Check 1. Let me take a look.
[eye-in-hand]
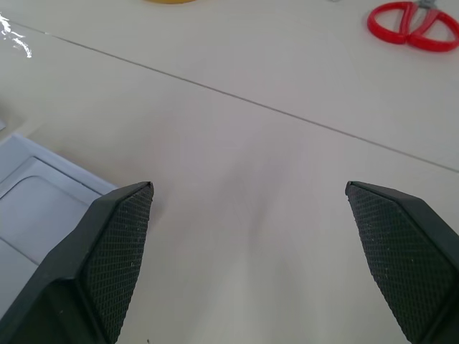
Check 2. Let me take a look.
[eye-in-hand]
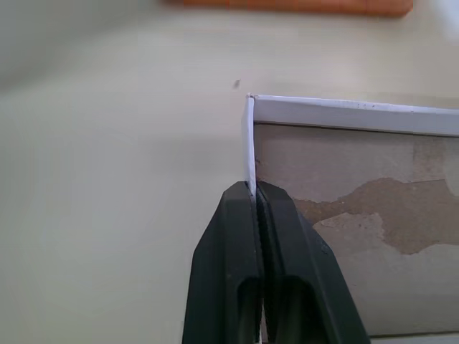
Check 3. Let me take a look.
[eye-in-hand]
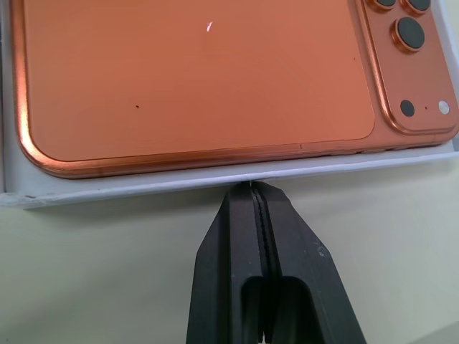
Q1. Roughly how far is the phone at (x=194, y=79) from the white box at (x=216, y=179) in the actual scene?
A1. Just about 1.2 inches.

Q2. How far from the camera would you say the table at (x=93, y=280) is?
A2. I'd estimate 3.6 inches.

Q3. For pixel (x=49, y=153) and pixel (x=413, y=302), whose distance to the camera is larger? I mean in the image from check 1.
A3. Pixel (x=49, y=153) is deeper.

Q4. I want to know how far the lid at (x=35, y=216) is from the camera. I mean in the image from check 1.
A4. Depth: 7.2 inches.

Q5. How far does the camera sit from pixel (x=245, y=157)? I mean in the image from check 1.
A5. Close to 8.1 inches.

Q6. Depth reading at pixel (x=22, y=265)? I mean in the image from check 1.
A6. Around 6.5 inches.

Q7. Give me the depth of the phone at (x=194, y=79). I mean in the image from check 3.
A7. The phone at (x=194, y=79) sits about 3.4 inches away.

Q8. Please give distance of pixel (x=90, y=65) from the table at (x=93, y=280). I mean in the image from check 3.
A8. Somewhere around 2.6 inches.

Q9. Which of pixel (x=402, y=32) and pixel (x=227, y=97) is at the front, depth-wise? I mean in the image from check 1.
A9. That would be pixel (x=227, y=97).

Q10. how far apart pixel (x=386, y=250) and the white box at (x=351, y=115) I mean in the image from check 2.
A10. roughly 2.1 inches

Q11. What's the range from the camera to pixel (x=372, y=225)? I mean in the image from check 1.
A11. 3.3 inches, roughly.

